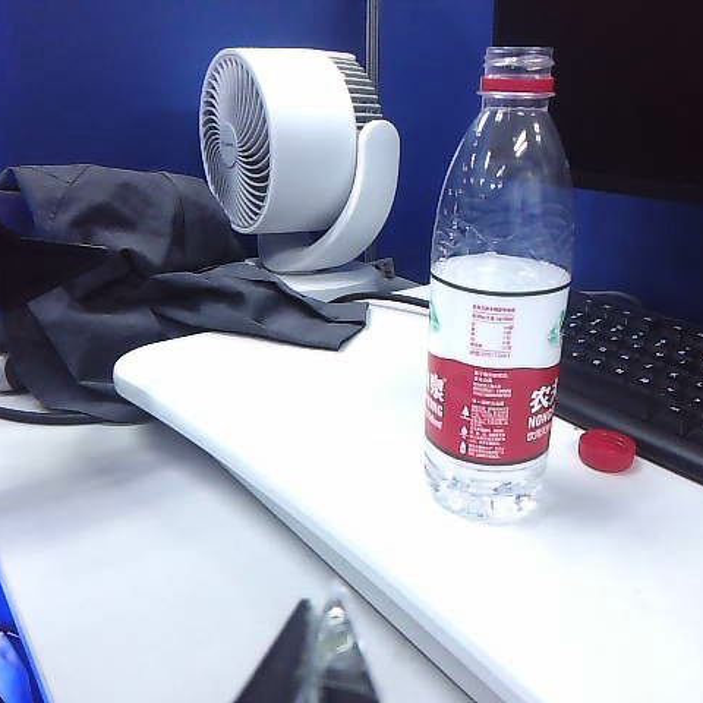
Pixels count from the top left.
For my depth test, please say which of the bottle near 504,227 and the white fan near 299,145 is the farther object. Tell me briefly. The more distant is the white fan.
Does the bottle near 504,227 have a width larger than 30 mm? Yes.
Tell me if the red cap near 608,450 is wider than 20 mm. Yes.
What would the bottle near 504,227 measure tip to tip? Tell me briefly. Maybe 223 mm.
